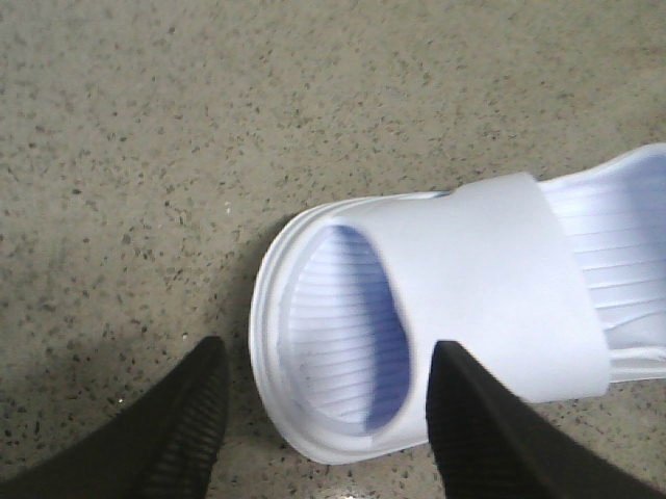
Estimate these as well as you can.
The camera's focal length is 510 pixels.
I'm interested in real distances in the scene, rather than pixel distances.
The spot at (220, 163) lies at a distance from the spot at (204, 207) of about 22 millimeters.
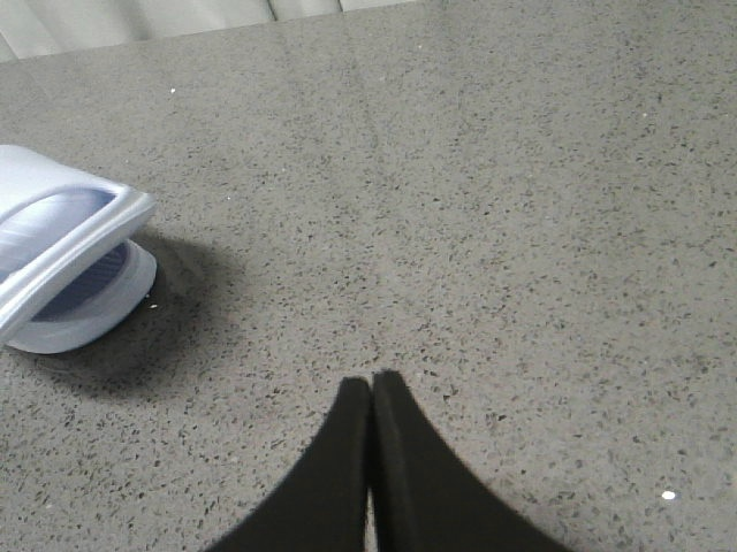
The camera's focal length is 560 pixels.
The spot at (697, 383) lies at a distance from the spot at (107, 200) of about 256 millimeters.
